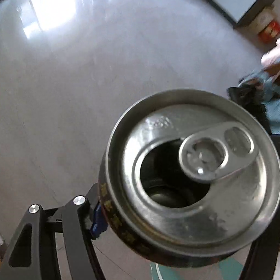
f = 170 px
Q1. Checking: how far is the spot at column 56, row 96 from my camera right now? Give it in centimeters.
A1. 67.7 cm.

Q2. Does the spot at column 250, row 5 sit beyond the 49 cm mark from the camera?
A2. Yes.

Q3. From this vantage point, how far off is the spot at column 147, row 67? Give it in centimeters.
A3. 73.6 cm.

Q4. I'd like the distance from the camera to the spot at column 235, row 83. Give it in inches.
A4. 30.5 in.

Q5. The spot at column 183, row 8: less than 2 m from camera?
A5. Yes.

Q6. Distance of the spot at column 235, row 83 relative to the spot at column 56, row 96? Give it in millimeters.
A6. 901 mm.

